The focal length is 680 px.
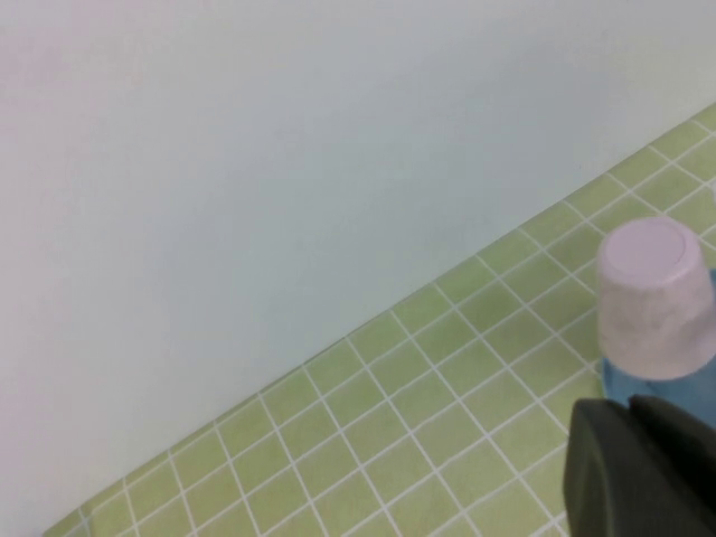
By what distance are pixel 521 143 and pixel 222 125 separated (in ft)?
0.81

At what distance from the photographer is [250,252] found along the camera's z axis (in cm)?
48.0

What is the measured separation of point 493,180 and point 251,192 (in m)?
0.21

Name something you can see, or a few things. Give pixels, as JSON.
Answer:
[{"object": "cup", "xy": [655, 301]}]

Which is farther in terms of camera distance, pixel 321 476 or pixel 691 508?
pixel 321 476

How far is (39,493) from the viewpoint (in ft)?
1.71

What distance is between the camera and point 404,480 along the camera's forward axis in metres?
0.51

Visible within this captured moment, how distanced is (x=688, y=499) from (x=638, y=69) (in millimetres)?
538

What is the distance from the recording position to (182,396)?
1.742ft

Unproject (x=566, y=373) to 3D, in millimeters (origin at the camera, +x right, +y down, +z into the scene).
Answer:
(155, 74, 517)

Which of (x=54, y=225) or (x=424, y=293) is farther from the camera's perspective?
(x=424, y=293)

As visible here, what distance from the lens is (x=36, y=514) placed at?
535mm

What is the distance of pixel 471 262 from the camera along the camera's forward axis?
0.61 meters

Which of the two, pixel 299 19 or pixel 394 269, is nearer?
pixel 299 19

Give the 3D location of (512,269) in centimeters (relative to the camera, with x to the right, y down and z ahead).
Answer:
(13.2, -0.5, 59.2)

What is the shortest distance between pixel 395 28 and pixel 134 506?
428 mm

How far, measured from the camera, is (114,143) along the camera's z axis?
38.6 cm

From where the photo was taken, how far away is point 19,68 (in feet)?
1.12
